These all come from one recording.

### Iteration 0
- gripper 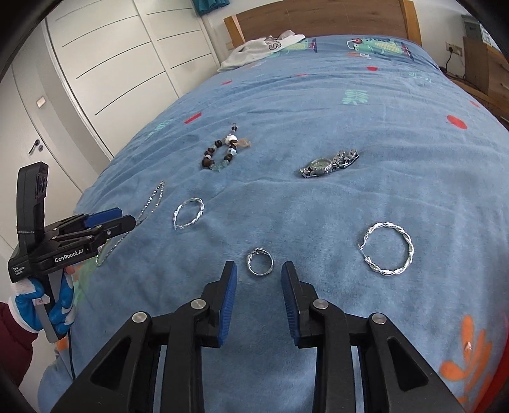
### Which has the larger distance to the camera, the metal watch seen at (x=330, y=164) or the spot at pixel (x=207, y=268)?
metal watch seen at (x=330, y=164)

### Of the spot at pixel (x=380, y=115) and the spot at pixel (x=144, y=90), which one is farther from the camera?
spot at pixel (x=144, y=90)

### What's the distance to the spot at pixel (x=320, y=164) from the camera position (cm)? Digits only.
18

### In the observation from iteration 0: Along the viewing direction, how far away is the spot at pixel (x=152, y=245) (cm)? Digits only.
19

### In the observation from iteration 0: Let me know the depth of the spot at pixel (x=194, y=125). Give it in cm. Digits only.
36


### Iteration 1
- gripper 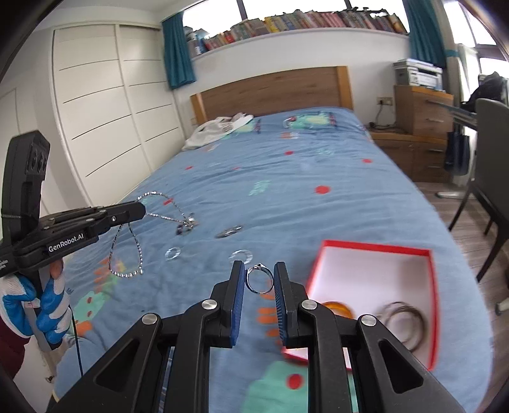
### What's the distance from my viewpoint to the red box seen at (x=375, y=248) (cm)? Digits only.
29

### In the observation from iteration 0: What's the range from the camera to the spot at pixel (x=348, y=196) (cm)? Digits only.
15

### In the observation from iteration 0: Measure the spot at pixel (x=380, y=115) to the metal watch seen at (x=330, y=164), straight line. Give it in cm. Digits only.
15

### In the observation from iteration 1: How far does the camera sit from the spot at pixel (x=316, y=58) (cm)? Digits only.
128

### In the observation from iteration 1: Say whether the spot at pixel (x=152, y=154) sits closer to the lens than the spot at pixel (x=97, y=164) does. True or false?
false

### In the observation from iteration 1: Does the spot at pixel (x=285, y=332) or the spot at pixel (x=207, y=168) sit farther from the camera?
spot at pixel (x=207, y=168)

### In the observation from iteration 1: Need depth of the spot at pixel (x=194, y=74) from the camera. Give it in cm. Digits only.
160

